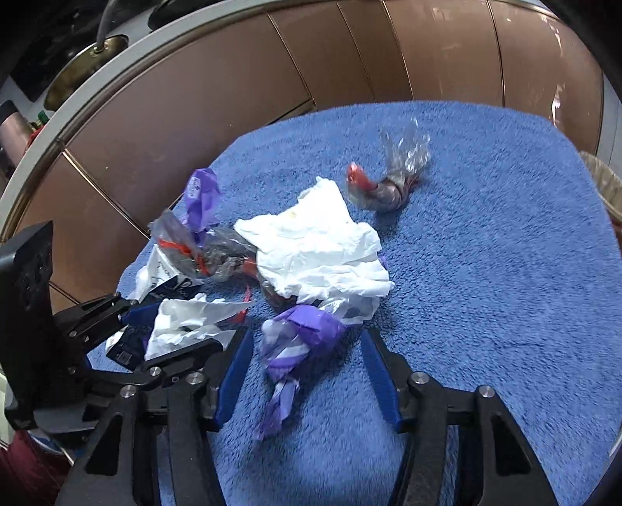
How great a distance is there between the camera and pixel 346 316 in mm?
121

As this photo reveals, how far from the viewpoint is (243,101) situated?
17.66 inches

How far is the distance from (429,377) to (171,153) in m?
0.556

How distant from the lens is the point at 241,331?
4.45 inches

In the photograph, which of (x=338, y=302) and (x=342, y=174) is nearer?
(x=338, y=302)

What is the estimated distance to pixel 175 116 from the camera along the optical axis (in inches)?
14.59

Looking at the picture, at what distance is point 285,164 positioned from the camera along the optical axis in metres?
0.270

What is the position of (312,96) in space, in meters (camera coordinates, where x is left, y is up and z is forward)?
(-0.016, 0.496, 0.552)

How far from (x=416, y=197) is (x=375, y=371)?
136 millimetres

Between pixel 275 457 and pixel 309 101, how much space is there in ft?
2.429

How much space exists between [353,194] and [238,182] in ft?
0.691

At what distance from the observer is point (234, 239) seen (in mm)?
165

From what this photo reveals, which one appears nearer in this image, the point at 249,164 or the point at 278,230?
the point at 278,230

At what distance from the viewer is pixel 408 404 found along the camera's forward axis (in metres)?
0.067

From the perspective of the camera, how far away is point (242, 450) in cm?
11.5

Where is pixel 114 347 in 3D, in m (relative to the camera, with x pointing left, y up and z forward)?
(0.180, -0.072, 0.163)

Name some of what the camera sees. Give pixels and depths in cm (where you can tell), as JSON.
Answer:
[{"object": "larger white tissue", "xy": [319, 245], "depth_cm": 12.5}, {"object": "purple wrapper", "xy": [299, 335], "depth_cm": 10.7}, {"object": "twisted clear wrapper", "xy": [389, 183]}]
